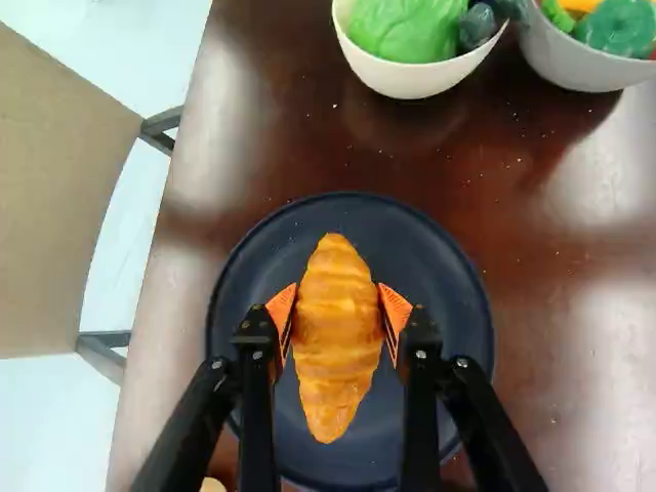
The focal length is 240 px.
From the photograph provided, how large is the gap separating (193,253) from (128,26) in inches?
85.18

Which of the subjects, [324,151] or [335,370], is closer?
[335,370]

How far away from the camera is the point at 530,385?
20.5 centimetres

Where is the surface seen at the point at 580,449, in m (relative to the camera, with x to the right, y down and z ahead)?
(0.200, 0.159, 0.190)

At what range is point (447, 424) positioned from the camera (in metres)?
0.197

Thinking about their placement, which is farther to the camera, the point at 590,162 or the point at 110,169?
the point at 110,169

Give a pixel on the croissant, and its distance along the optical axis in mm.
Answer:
(334, 354), 158 mm

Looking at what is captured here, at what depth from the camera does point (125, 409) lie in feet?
0.789

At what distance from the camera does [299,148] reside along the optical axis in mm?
278

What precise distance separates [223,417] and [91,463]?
1509 mm

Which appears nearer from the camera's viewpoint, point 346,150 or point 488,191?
point 488,191

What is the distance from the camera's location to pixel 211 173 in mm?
285

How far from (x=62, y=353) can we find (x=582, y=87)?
84.6cm

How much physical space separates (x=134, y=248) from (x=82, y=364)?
0.556 metres

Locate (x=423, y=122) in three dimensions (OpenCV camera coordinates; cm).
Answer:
(9.4, -14.5, 26.5)

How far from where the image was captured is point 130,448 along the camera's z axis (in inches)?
9.13

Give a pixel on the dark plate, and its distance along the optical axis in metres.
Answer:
(411, 239), 0.234 metres

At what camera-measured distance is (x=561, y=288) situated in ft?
0.710

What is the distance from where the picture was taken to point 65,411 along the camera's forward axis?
3.346 feet
